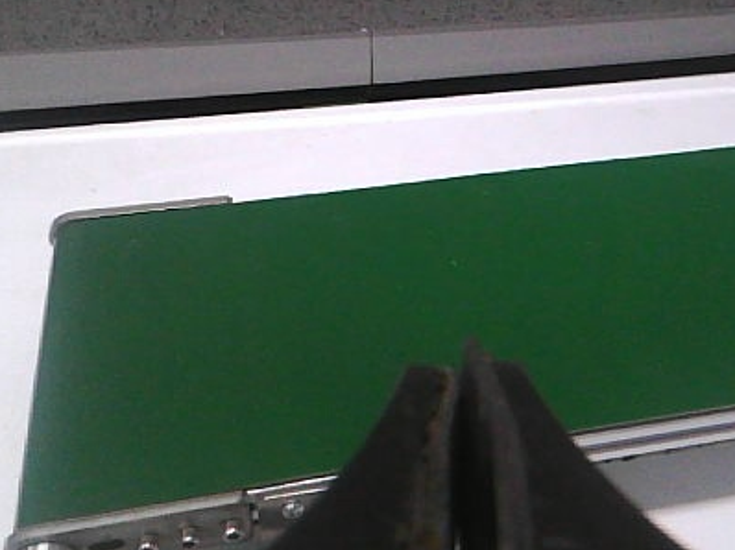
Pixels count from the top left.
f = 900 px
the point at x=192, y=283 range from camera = 40cm
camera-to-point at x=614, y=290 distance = 39cm
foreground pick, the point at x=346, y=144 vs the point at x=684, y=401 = the point at x=684, y=401
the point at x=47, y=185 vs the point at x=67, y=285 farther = the point at x=47, y=185
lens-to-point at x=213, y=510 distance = 33cm
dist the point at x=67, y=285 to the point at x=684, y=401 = 26cm
